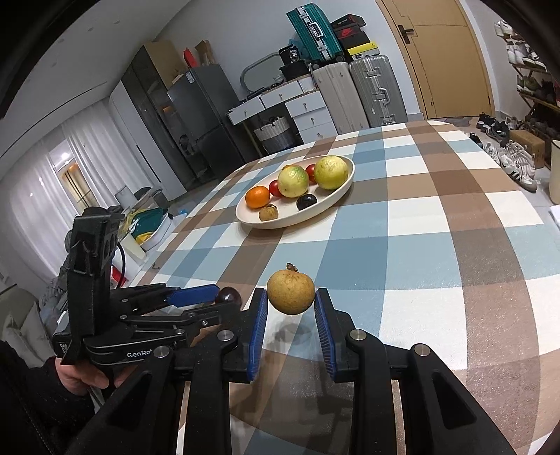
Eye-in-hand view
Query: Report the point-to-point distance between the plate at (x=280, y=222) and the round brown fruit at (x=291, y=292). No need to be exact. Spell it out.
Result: Fifteen centimetres.
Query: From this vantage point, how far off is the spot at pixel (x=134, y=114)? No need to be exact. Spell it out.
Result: Two hundred sixteen centimetres.
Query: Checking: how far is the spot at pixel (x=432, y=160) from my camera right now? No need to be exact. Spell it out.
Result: Twenty-seven centimetres.
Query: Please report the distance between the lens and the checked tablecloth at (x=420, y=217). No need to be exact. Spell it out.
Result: Twenty centimetres.
